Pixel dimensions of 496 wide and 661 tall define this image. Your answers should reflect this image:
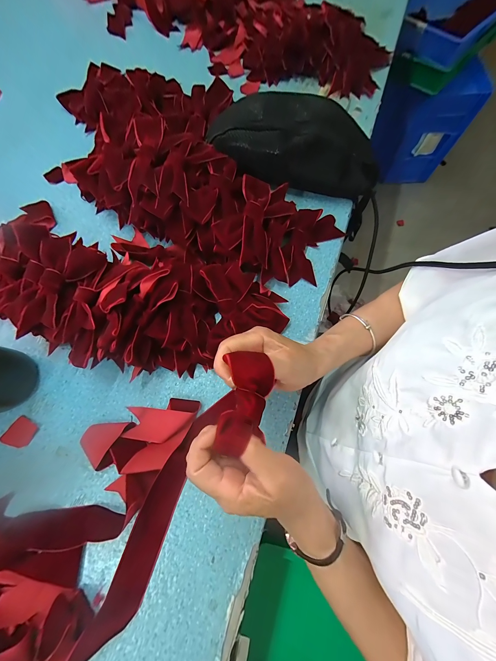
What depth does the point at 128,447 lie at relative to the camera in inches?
11.89

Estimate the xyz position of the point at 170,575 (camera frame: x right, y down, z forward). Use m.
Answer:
(-0.085, 0.269, 0.273)

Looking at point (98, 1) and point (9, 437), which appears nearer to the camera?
point (9, 437)

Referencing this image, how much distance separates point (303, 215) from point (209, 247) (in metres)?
0.15

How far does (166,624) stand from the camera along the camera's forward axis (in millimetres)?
262

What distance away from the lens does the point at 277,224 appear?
0.35 meters

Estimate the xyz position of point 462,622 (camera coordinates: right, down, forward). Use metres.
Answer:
(0.123, 0.168, 0.143)

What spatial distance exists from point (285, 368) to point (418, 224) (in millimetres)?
1378

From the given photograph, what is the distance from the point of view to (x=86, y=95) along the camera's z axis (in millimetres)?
455

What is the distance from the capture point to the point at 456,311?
0.20 meters

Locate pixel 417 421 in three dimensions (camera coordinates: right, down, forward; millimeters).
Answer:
(136, 73, 199)

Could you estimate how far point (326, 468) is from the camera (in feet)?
0.97

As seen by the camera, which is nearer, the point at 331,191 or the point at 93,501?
the point at 93,501

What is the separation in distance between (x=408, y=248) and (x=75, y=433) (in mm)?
1501

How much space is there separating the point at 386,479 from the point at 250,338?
16.7 centimetres

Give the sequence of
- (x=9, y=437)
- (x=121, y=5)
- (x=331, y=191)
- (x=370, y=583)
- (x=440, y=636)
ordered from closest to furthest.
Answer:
(x=440, y=636)
(x=370, y=583)
(x=9, y=437)
(x=331, y=191)
(x=121, y=5)

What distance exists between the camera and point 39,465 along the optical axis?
0.30 m

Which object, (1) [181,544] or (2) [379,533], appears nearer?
(2) [379,533]

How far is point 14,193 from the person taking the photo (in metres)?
0.42

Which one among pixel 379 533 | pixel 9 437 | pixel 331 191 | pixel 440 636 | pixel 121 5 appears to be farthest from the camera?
pixel 121 5

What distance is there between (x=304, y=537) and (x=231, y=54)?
0.81 metres

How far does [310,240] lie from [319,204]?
0.257 feet

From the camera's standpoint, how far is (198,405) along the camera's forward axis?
318 millimetres
